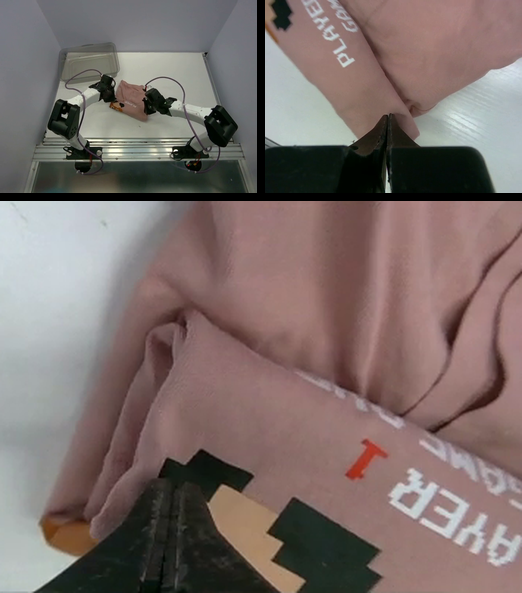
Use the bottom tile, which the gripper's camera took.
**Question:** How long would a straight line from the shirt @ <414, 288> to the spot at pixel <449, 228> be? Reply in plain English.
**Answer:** About 2.1 cm.

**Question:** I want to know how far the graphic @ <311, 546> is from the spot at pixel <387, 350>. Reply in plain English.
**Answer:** Straight line: 6.5 cm.

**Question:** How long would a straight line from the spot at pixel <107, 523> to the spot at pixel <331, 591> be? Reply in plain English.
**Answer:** Best guess: 7.8 cm.

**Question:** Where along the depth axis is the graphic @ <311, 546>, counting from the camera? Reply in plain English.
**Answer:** Somewhere near 17.9 cm.

